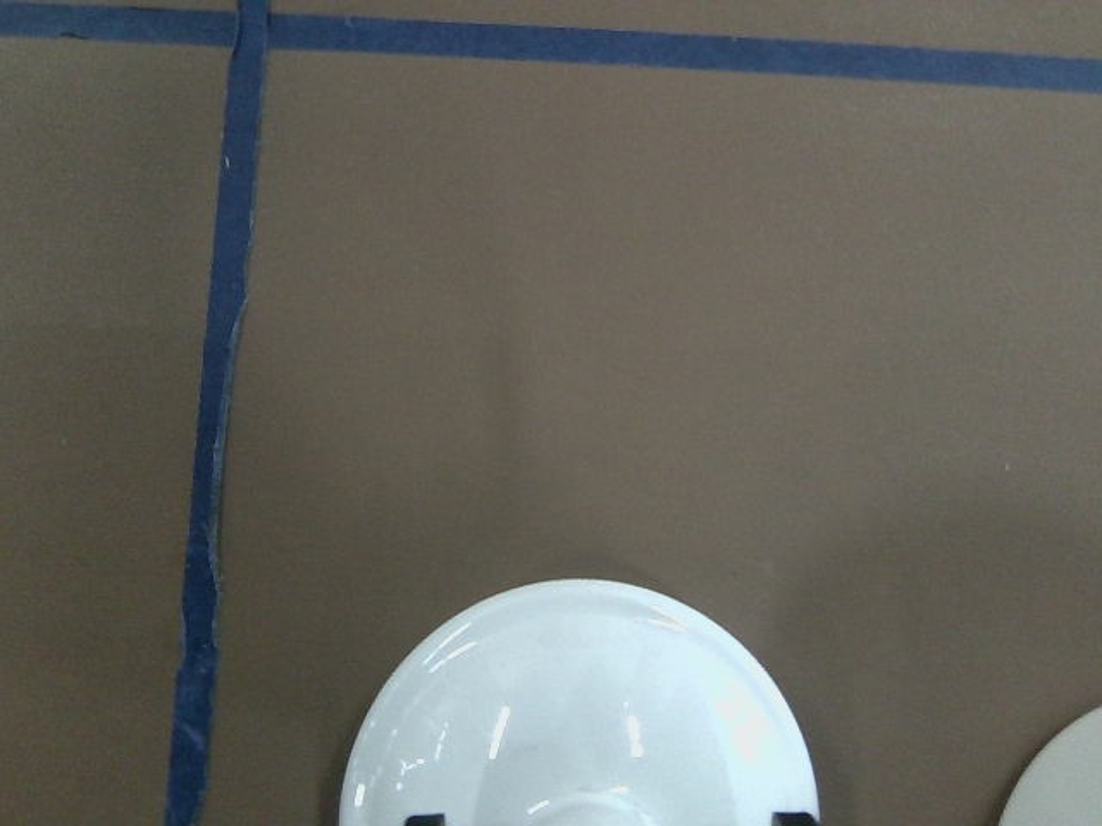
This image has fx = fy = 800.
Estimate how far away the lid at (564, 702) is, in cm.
19.2
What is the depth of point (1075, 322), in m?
0.208
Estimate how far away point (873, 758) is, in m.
0.196
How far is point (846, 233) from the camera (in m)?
0.209
